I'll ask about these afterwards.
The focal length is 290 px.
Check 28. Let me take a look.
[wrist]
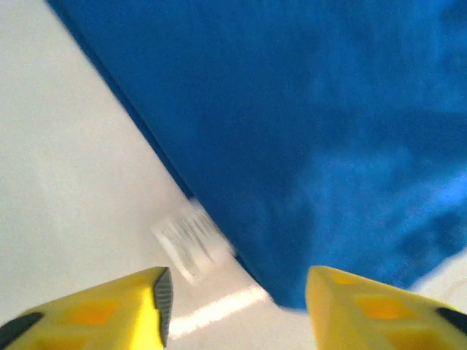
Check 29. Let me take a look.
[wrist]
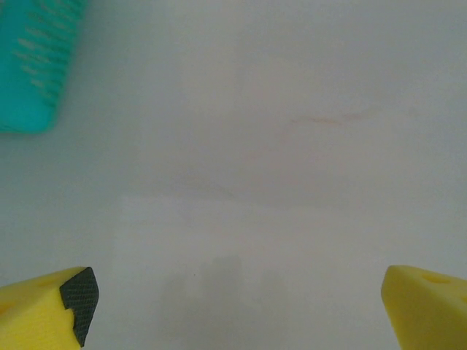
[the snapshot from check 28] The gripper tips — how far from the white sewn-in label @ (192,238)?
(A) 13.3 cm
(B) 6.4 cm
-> B
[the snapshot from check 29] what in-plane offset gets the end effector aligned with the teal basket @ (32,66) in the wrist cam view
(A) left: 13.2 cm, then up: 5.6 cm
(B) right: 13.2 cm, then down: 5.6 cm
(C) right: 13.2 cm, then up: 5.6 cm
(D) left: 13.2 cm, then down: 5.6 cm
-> A
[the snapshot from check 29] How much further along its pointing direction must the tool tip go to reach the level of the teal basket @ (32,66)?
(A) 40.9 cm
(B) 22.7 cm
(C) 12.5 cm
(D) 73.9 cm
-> C
